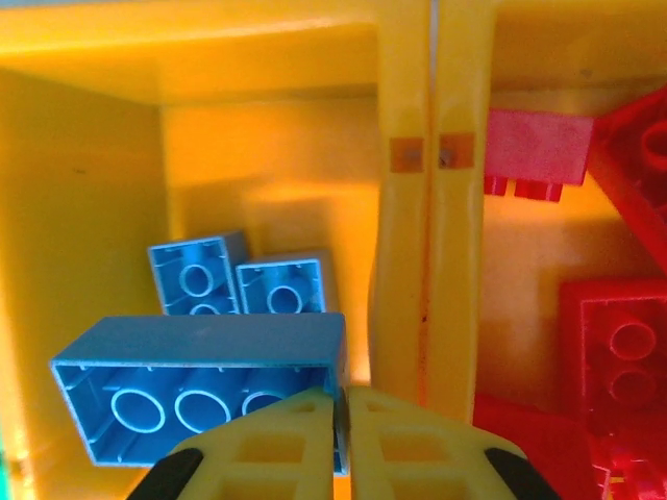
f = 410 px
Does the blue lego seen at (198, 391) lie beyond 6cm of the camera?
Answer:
Yes.
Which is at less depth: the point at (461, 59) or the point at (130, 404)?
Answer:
point at (461, 59)
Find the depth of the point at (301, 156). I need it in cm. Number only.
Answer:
16.1
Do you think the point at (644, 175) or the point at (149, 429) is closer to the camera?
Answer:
point at (149, 429)
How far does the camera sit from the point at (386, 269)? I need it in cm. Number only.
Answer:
8.6
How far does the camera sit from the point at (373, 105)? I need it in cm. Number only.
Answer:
15.1
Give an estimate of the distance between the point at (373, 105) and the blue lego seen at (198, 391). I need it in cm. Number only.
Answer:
11.5
